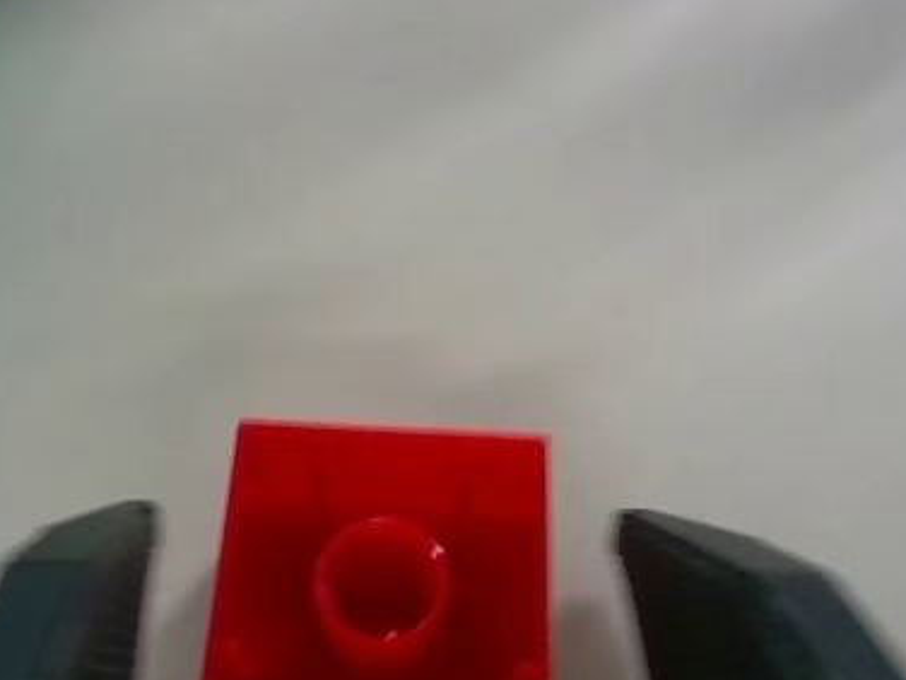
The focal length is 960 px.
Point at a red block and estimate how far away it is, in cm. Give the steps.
Pixel: (379, 594)
Edges: (216, 591), (548, 609)
Size in the image = sqrt((548 - 216)^2 + (609 - 591)^2) = 332 px
True size: about 3.4 cm
Depth = focal length * true size / size in the image = 960 * 3.4 / 332 = 9.8 cm
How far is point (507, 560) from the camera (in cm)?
10.0
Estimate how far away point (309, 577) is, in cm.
10.6
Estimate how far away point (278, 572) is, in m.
0.106
